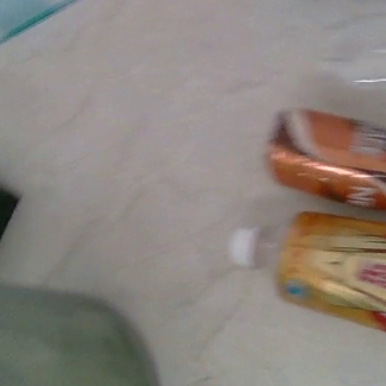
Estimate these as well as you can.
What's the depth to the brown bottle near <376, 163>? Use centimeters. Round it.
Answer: 29
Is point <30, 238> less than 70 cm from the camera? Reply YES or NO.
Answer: YES
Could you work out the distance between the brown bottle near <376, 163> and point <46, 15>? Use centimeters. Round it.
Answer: 47
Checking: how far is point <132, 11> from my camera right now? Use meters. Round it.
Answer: 0.50
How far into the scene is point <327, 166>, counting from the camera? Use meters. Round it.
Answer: 0.30
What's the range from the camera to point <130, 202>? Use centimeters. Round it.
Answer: 45
